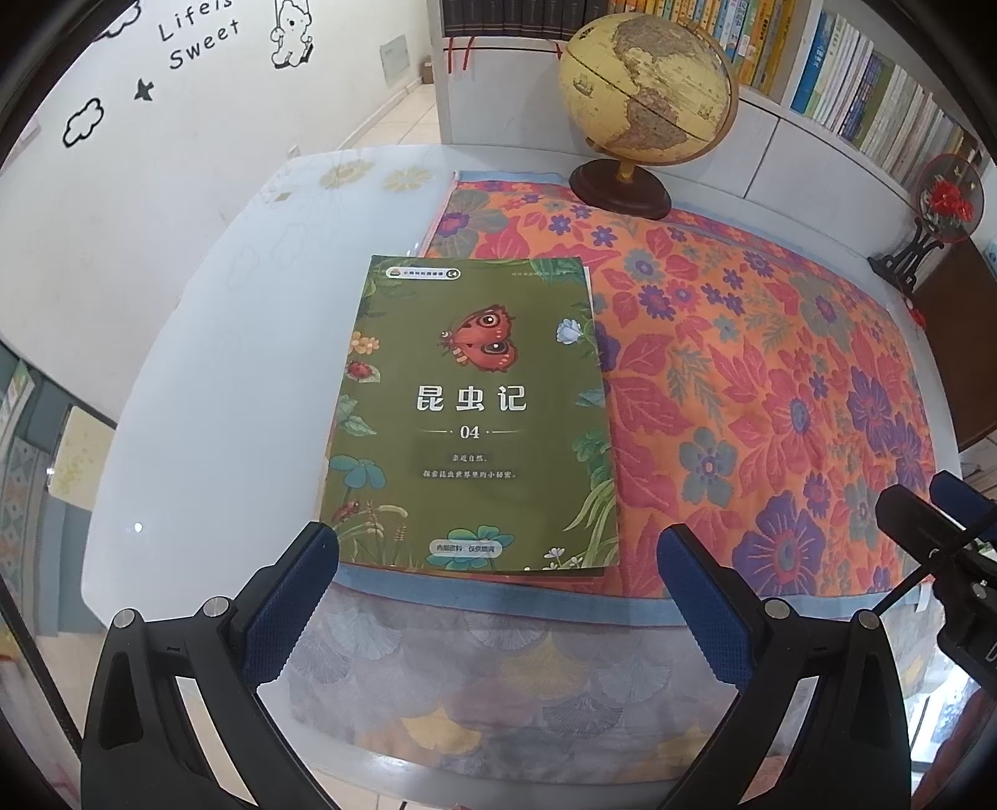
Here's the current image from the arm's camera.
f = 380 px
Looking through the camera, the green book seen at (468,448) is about 21.8cm away.
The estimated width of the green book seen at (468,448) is 16.4cm.
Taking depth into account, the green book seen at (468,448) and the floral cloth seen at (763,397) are 27.7cm apart.
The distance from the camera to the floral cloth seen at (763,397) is 29.1cm.
